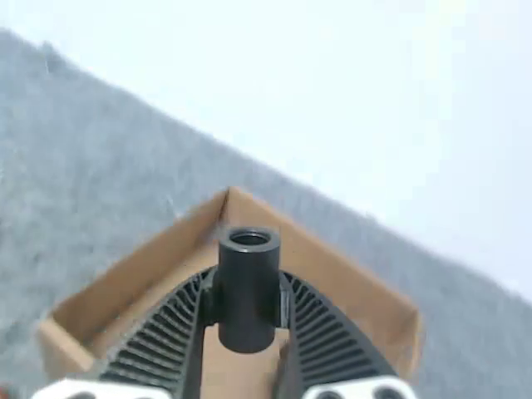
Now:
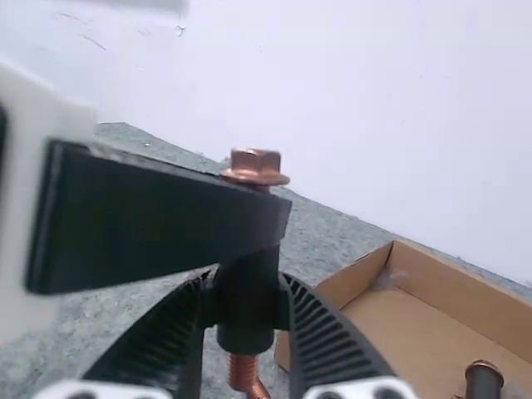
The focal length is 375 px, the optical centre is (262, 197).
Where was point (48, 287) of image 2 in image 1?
out of view
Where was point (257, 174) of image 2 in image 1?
moved
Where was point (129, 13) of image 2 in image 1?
out of view
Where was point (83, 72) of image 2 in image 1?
out of view
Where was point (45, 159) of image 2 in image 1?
moved
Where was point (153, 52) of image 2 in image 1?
out of view
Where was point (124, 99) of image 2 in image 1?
out of view
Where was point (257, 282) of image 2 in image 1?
moved
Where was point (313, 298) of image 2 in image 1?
on the gripper
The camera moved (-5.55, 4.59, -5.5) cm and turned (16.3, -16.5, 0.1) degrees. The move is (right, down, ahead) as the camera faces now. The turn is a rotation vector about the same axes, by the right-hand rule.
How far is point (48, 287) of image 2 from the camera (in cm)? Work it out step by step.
Same point in image 1: out of view, so can't triangulate
Depth ≈ 6.4 cm
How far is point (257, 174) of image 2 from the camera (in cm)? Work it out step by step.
Same point in image 1: it moved, so can't triangulate
Depth ≈ 10.6 cm
